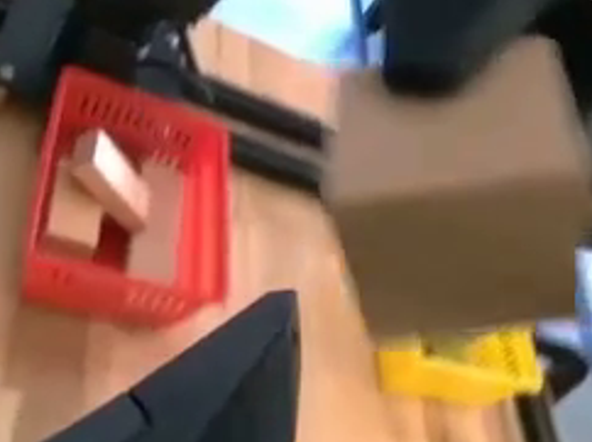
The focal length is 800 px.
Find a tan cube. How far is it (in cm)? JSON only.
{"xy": [458, 172], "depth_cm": 10.1}
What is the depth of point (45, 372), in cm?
42.4
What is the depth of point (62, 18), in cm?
54.6
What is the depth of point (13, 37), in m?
0.528
